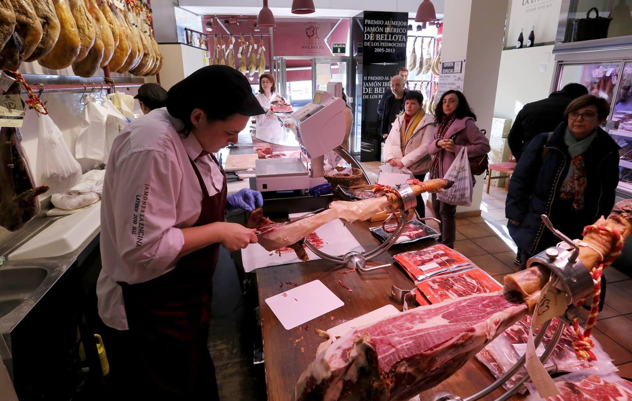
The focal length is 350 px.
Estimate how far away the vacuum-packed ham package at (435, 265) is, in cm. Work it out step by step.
Edges: (393, 257), (477, 266)
Real size ≈ 41.5 cm
Apparent size = √((477 - 393)² + (266 - 257)²) = 84 px
Distance from the camera = focal length · real size / apparent size = 350 · 41.5 / 84 = 172.9 cm
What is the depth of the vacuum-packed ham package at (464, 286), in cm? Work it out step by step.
Edges: (420, 293), (493, 278)
Real size ≈ 31.9 cm
Apparent size = √((493 - 420)² + (293 - 278)²) = 75 px
Distance from the camera = focal length · real size / apparent size = 350 · 31.9 / 75 = 148.9 cm
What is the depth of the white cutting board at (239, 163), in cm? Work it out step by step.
Edges: (225, 160), (258, 158)
Real size ≈ 34.2 cm
Apparent size = √((258 - 225)² + (160 - 158)²) = 33 px
Distance from the camera = focal length · real size / apparent size = 350 · 34.2 / 33 = 362.7 cm
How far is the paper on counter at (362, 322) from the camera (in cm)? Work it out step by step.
Edges: (329, 334), (396, 308)
Real size ≈ 27.8 cm
Apparent size = √((396 - 329)² + (334 - 308)²) = 72 px
Distance from the camera = focal length · real size / apparent size = 350 · 27.8 / 72 = 135.1 cm
